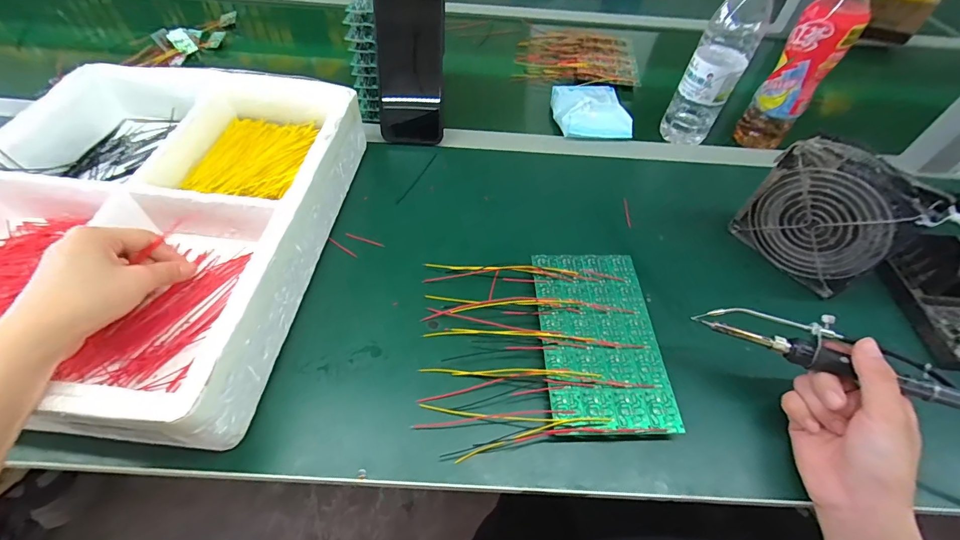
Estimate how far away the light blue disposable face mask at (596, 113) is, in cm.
56.8
